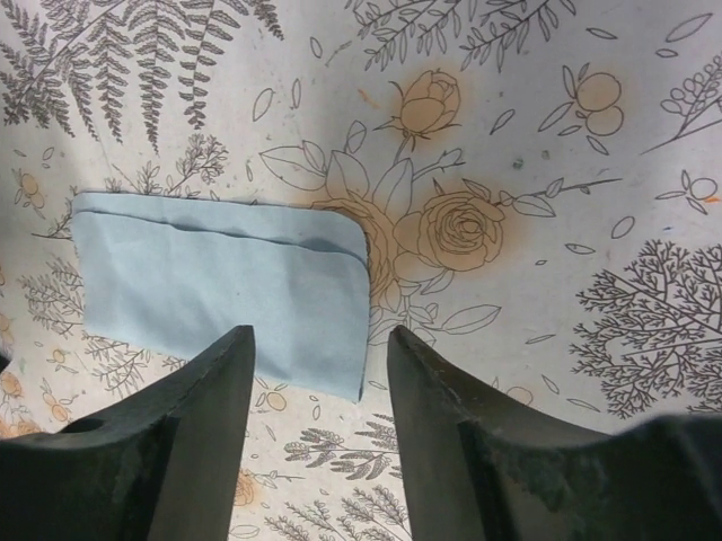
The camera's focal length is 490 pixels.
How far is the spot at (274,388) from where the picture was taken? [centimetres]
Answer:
20.5 cm
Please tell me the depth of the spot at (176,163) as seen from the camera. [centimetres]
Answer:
18.2 cm
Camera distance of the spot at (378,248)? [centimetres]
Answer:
16.8 cm
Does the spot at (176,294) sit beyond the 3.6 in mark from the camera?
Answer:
Yes
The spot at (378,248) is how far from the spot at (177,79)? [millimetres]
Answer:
94 mm
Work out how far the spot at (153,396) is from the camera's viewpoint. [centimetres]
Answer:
8.8 cm
